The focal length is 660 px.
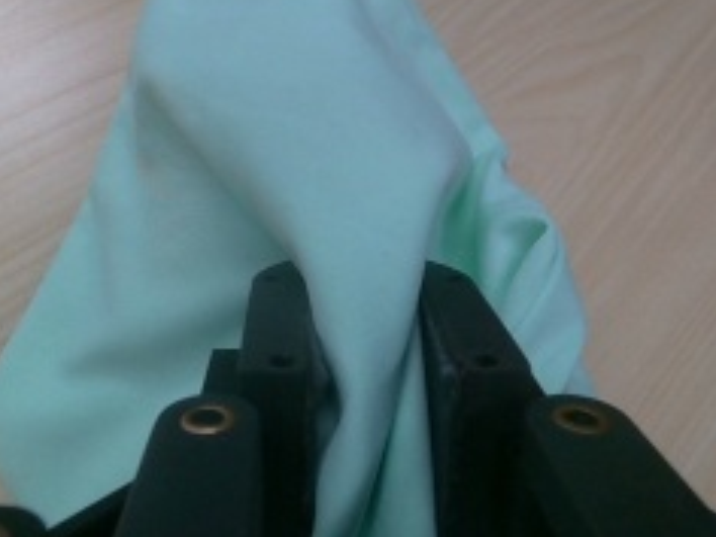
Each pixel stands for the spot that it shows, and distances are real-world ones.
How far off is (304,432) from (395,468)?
17 millimetres

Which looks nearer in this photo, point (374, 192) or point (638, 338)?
point (374, 192)

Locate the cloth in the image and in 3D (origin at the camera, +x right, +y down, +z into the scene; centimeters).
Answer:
[289, 168], at (-1.2, -1.6, 10.8)

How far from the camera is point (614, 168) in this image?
24.9cm

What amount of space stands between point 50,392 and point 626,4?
301mm

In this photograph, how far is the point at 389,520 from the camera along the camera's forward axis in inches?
3.39

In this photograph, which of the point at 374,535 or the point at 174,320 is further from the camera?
the point at 174,320

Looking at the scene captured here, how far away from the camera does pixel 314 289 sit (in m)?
0.09

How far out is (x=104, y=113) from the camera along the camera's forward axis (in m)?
0.23

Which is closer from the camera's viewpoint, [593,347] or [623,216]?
[593,347]

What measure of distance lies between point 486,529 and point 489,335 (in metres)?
0.02

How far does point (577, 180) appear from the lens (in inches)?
9.56

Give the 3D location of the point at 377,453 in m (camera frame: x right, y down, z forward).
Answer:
(0.002, 0.024, 0.087)

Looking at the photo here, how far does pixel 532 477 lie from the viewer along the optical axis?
7.0 centimetres

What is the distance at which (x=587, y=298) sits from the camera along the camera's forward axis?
0.21 meters

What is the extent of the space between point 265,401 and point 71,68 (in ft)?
0.69

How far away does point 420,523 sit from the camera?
86 millimetres

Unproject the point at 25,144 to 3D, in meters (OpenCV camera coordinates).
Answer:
(-0.113, -0.042, 0.214)
